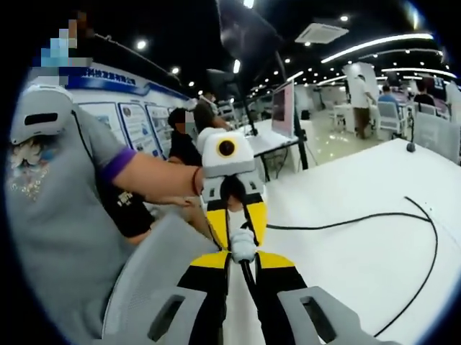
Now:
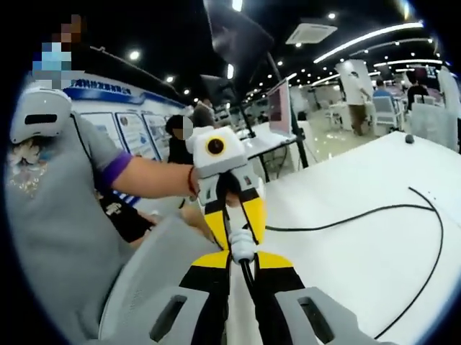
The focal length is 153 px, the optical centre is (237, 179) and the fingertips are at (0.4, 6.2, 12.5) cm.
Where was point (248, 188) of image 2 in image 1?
[252, 192]
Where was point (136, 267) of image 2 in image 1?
[137, 265]
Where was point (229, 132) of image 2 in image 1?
[240, 136]
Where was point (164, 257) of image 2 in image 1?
[164, 256]
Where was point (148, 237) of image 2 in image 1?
[149, 236]
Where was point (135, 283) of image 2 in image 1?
[136, 282]
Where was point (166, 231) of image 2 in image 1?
[166, 230]
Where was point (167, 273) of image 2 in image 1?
[166, 272]
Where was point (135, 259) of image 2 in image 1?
[135, 257]
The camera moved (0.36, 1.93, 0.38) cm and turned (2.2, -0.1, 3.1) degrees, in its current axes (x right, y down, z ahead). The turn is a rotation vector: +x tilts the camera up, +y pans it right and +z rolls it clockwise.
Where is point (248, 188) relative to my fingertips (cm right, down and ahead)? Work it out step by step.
Match in image 1: (252, 192)
Lens distortion: small
With the camera's turn undone = (252, 192) rotated by (-2.2, 0.1, -3.1) degrees = (253, 197)
Disparity in y = 197 - 188 = 9 px, too small to triangulate
Estimated depth ~ 18.5 cm
Right of the camera = (x - centre x) * depth / focal length = (248 - 237) * 18.5 / 153 = 1.3 cm
Down from the camera = (y - centre y) * depth / focal length = (188 - 179) * 18.5 / 153 = 1.1 cm
From the fingertips = (right, down, depth) - fingertips = (1.3, 1.1, 18.5) - (0.4, 6.2, 12.5) = (0.9, -5.1, 6.0) cm
Would the fingertips close on that exact spot? no
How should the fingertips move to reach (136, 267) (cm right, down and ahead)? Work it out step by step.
Match in image 1: (137, 265)
Lens distortion: too large to triangulate
Estimated depth ~ 18.6 cm
Right of the camera ~ -17.1 cm
Down from the camera ~ 14.9 cm
From the fingertips = (right, down, depth) - fingertips = (-17.1, 14.9, 18.6) - (0.4, 6.2, 12.5) = (-17.5, 8.7, 6.1) cm
Would the fingertips close on that exact spot? no
